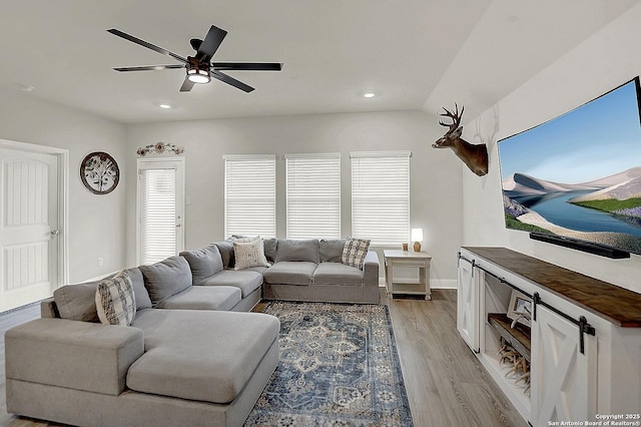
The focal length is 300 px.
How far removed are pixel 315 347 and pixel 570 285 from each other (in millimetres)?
2002

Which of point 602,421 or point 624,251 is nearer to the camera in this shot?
point 602,421

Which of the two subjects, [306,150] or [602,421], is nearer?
[602,421]

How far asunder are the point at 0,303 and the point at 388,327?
188 inches

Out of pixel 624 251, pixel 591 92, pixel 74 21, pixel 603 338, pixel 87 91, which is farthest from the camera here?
pixel 87 91

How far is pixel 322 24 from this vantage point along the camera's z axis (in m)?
2.54

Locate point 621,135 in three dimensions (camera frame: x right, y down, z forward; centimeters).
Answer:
(166, -43, 167)

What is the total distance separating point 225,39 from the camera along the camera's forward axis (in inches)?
109

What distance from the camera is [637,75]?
170 cm

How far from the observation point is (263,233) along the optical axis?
5.23 m

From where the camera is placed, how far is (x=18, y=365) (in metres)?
1.83

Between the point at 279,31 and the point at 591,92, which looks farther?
the point at 279,31

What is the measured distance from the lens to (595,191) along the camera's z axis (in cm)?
185

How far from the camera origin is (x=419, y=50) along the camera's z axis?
2980mm

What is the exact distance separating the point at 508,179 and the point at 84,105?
5732 millimetres

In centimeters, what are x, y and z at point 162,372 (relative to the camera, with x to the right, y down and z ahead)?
(-86, 87, 166)

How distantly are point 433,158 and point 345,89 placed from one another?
1843 millimetres

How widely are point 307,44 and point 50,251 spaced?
4.67 meters

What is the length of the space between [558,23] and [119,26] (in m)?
3.39

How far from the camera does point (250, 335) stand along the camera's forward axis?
2059 millimetres

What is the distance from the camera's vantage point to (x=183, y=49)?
9.75 feet

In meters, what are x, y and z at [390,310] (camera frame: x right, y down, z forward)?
(0.87, 1.21, 3.81)

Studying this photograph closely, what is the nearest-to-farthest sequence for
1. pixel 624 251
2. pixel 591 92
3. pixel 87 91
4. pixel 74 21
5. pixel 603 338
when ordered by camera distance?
1. pixel 603 338
2. pixel 624 251
3. pixel 591 92
4. pixel 74 21
5. pixel 87 91
